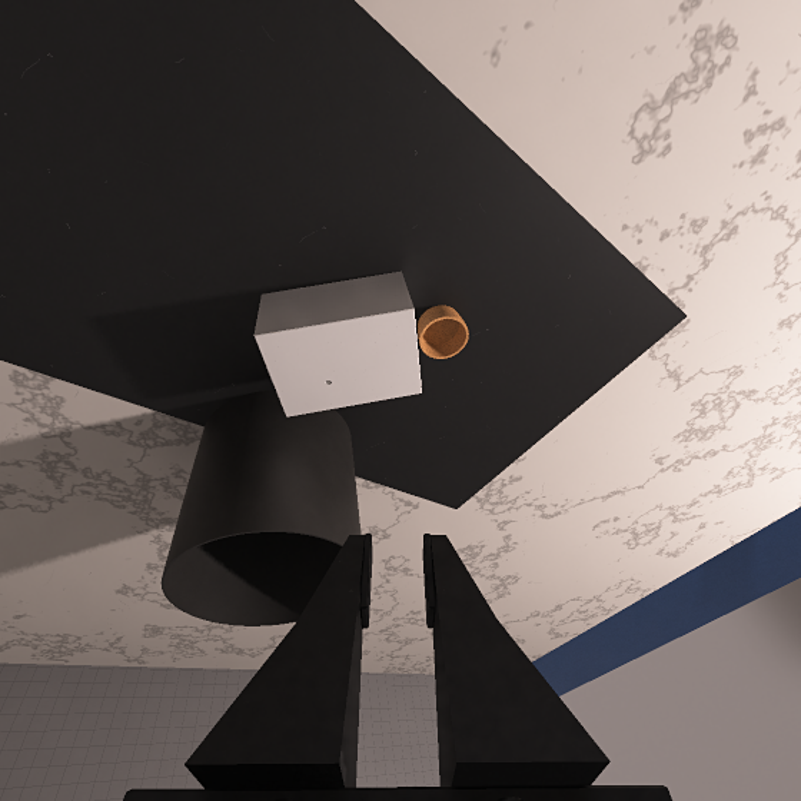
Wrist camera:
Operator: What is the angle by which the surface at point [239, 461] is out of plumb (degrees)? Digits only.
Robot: 1
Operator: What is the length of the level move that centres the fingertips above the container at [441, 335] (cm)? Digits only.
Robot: 9.4
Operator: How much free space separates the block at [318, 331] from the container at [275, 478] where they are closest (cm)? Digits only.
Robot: 1.9
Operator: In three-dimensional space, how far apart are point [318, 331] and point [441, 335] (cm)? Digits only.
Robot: 11.4
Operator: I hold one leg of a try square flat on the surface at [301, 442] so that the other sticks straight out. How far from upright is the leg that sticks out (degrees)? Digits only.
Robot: 89
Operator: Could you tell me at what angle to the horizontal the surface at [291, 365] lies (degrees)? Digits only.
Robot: 0
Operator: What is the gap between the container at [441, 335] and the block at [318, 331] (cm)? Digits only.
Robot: 0.6
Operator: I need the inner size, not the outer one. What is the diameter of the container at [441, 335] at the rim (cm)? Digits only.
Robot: 3.4
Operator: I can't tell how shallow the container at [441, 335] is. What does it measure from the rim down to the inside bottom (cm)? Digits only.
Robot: 1.6
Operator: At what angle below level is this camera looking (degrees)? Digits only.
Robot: 48
